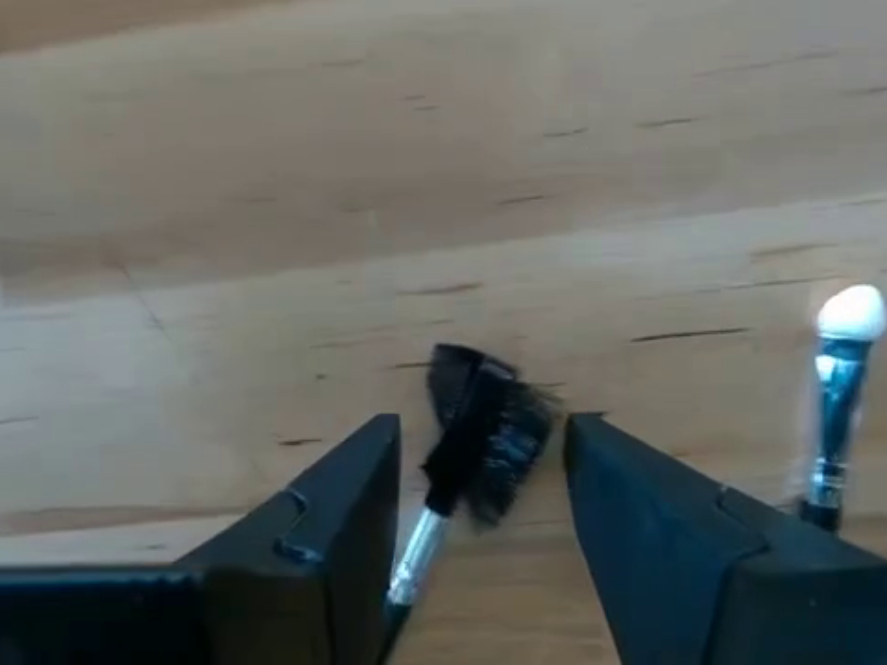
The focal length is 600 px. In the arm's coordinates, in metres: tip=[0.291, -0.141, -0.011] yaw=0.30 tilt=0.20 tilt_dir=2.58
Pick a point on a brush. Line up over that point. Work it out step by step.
Brush: at (854, 314)
Where the gripper would land: (494, 436)
Offset right in the image ≈ 0.061 m
Offset up in the image ≈ 0.023 m
Image right, in the arm's axes = (cos(yaw), sin(yaw)) = (cos(0.30), sin(0.30)) = (0.955, 0.296)
Image up, in the arm's axes = (-sin(yaw), cos(yaw)) = (-0.296, 0.955)
Move = offset right × image right + offset up × image up = 0.061 × (0.955, 0.296) + 0.023 × (-0.296, 0.955) = (0.051, 0.040) m
New position = tip + move = (0.291, -0.141) + (0.051, 0.040) = (0.342, -0.101) m
Length of the move = √(0.051² + 0.040²) = 0.065 m
Lined up to begin with (within 0.02 m)? 0.065 ≥ 0.02, so no
